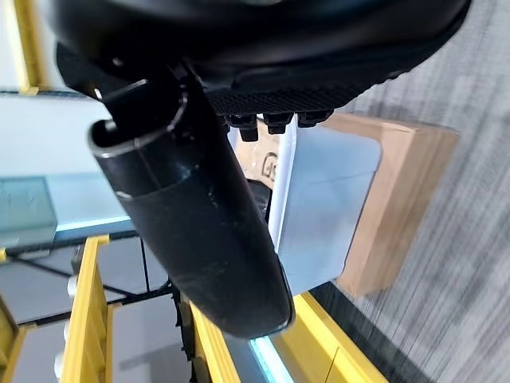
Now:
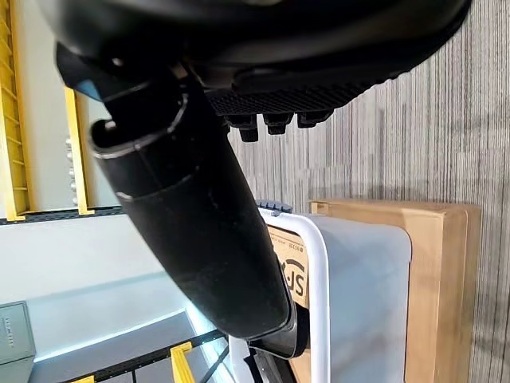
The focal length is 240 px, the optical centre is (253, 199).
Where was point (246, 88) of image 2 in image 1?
on the gripper
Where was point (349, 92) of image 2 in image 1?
on the gripper
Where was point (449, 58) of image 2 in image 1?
out of view
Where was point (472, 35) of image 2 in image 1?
out of view
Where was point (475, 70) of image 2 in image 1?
out of view
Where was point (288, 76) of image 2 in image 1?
on the gripper
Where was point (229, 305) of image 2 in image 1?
on the gripper
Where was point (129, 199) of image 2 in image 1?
on the gripper
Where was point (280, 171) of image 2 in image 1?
hidden
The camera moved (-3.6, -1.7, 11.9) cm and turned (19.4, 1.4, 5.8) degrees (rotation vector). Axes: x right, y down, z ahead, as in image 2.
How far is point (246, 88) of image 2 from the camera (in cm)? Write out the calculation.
Match in image 1: it moves with the camera, so can't triangulate
Estimated depth ≈ 6.5 cm
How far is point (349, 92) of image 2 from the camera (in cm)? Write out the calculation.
Match in image 1: it moves with the camera, so can't triangulate
Estimated depth ≈ 7.1 cm
